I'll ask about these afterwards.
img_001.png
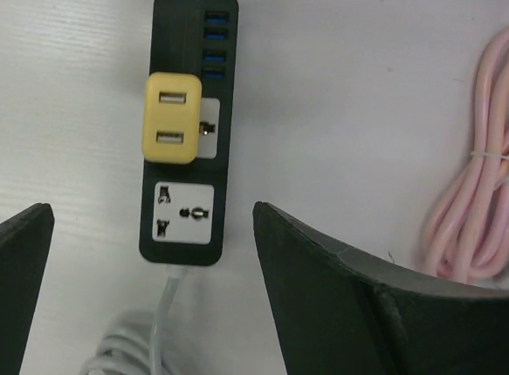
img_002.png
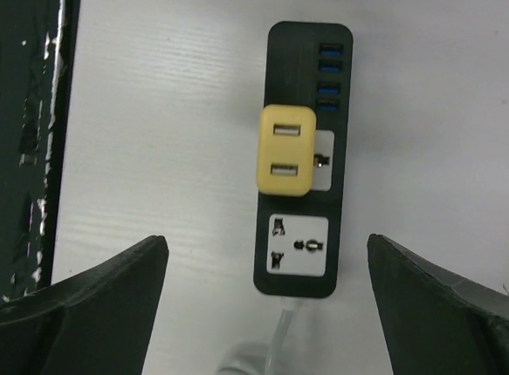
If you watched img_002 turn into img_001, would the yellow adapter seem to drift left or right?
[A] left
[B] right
A
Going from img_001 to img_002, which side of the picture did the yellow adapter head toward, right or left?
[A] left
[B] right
B
